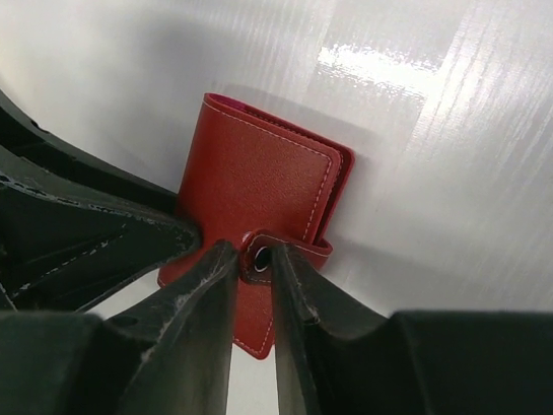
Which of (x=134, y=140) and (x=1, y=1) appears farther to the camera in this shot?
(x=1, y=1)

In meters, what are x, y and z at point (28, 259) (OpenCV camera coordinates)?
(-0.096, 0.020, 0.150)

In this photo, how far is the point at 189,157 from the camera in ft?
0.622

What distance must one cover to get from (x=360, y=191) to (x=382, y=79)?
0.046 meters

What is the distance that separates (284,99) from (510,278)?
0.374 feet

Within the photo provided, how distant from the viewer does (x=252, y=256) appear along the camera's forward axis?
163 millimetres

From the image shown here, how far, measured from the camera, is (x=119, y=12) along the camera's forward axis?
0.214 meters

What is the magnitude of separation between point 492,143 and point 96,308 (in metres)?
0.251

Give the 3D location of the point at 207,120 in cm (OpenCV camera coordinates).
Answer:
(-3.1, -3.9, 17.6)

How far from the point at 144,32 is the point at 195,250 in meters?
0.119

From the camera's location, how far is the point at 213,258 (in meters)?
0.118

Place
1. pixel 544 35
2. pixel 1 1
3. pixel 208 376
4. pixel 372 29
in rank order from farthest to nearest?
pixel 1 1 > pixel 372 29 > pixel 544 35 > pixel 208 376

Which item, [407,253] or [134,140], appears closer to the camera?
[407,253]

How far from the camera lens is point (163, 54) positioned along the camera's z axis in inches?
8.06

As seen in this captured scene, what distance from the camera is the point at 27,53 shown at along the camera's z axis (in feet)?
0.840

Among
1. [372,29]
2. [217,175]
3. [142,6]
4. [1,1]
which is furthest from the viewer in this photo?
[1,1]

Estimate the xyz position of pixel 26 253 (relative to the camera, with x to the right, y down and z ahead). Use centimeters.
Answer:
(-9.5, 1.7, 14.9)

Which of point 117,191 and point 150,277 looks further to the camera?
point 150,277

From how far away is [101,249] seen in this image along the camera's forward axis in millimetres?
166

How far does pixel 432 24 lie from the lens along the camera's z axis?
0.147 m

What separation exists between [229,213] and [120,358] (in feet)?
0.459

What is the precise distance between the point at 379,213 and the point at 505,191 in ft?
0.150

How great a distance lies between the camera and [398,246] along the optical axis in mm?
167
